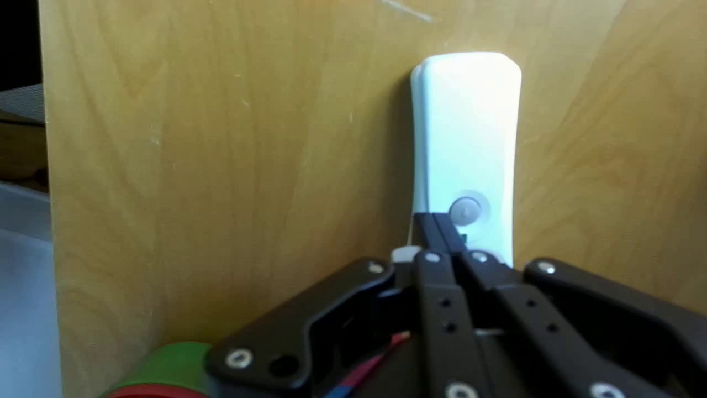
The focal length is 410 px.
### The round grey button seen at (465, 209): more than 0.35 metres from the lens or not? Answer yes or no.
No

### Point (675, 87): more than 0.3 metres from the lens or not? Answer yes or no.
No

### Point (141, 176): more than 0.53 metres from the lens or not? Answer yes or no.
No

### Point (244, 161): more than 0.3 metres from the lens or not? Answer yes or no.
No

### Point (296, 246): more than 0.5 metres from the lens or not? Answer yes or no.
No

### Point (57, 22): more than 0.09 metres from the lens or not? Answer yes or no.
Yes

